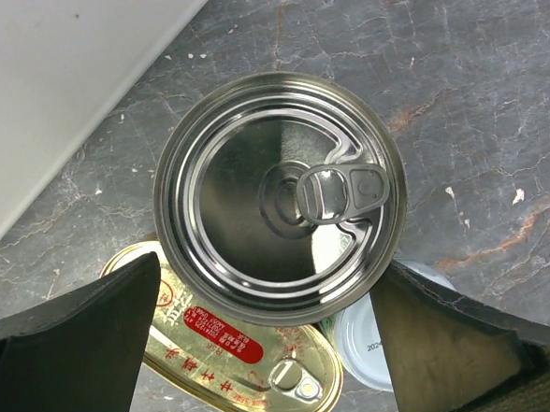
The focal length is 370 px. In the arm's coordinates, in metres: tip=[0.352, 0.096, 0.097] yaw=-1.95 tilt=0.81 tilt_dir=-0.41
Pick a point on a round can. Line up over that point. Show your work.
Round can: pixel (353, 332)
Where the gripper would land: (262, 266)
Error right in the image ≈ 0.044 m
Error up in the image ≈ -0.035 m
Image right, in the arm's axes = (cos(yaw), sin(yaw)) = (cos(-1.95), sin(-1.95)) = (-0.370, -0.929)
Image up, in the arm's axes = (-sin(yaw), cos(yaw)) = (0.929, -0.370)
Move = error right × image right + error up × image up = 0.044 × (-0.370, -0.929) + (-0.035) × (0.929, -0.370) = (-0.049, -0.028) m
Goal = tip + move = (0.352, 0.096) + (-0.049, -0.028) = (0.303, 0.068) m
Distance to move = √((-0.049)² + (-0.028)²) = 0.056 m
Lined up to begin with (within 0.02 m)? 0.056 ≥ 0.02, so no
